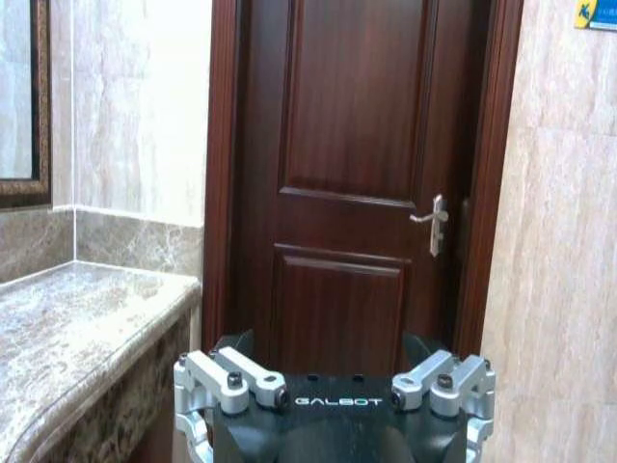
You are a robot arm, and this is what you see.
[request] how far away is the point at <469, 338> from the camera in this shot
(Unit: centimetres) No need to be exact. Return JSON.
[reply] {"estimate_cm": 88}
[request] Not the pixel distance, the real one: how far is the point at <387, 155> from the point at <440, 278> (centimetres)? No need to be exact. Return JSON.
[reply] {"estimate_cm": 33}
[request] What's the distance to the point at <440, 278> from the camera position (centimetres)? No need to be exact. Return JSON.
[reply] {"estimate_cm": 99}
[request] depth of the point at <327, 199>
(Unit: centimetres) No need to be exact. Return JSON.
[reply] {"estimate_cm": 97}
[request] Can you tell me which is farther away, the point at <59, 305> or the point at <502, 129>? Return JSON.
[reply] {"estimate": "point at <502, 129>"}
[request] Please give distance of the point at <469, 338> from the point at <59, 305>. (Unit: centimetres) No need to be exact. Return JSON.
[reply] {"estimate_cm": 100}
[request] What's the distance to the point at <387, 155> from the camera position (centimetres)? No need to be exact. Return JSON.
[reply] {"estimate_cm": 96}
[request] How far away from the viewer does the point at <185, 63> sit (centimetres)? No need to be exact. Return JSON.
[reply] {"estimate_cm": 86}
